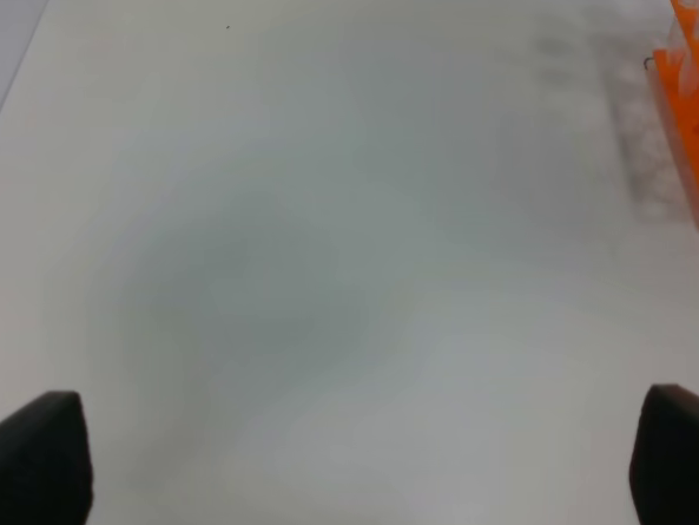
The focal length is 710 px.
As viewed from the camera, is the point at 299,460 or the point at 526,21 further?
the point at 526,21

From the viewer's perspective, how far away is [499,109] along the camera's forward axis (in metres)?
0.492

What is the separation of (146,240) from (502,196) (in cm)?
22.3

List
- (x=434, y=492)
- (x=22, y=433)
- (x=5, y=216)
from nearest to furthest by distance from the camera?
(x=22, y=433)
(x=434, y=492)
(x=5, y=216)

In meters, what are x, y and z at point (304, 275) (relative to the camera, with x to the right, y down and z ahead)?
(-0.026, 0.008, 0.420)

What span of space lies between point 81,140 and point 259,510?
0.301 metres

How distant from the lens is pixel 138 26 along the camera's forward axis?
585mm

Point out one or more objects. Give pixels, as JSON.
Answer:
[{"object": "rack", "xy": [693, 119]}]

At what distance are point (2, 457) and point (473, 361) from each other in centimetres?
29.8

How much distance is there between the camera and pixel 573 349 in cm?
37.7

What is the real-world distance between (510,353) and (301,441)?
0.390 feet

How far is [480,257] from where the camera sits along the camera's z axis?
41.8 centimetres

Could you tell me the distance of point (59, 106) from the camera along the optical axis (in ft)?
1.744

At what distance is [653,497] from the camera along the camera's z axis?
114mm

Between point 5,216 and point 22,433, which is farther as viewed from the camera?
point 5,216

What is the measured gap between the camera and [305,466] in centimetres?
35.0

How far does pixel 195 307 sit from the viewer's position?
41.2 centimetres

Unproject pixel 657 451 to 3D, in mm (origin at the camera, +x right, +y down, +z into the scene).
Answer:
(47, 29, 112)
